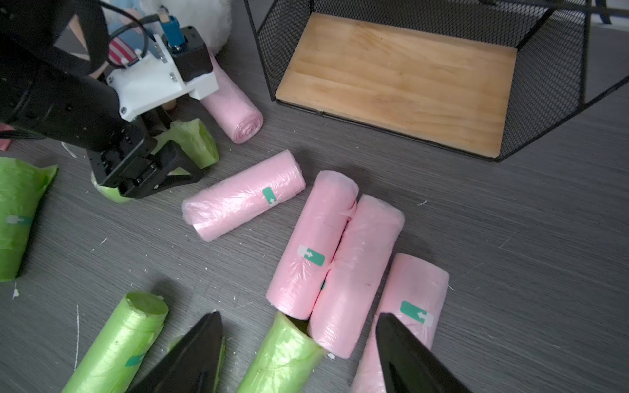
What move, in meters along the camera axes (x right, y down, z forward), would bring the gripper's fingertips exactly to the label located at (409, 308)? -> (0.092, 0.039, 0.095)
